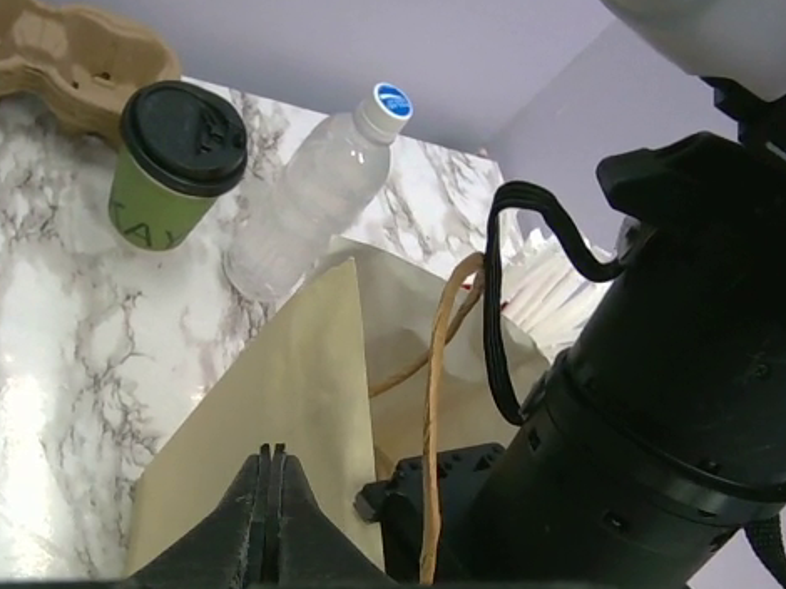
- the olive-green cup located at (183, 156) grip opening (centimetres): 8.5
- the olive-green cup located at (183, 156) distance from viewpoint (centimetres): 43.3
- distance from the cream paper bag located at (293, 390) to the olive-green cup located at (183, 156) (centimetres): 25.3
